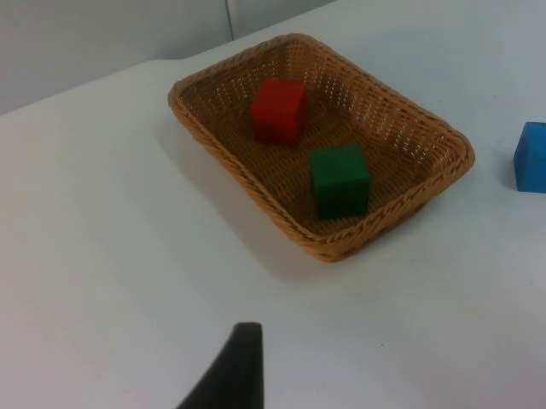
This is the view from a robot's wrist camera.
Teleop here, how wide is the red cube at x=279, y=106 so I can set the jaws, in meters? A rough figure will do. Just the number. 0.06
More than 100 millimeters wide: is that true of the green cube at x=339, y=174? No
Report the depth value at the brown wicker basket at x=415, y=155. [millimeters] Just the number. 529
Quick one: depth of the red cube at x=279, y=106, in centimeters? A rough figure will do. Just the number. 55
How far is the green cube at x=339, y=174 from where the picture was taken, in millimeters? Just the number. 475
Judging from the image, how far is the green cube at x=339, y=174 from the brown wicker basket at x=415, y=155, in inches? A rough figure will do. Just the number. 4
